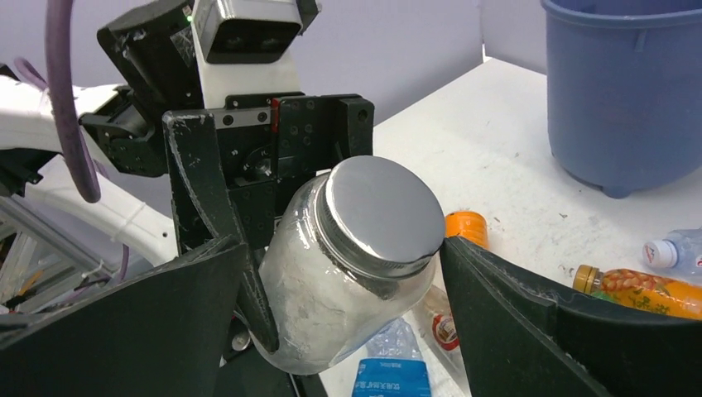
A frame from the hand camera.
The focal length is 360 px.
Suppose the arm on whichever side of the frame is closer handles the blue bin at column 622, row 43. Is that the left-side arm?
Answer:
no
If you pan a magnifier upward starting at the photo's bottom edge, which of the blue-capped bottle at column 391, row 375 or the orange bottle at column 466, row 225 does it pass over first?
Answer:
the blue-capped bottle
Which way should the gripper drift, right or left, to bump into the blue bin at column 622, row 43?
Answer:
right
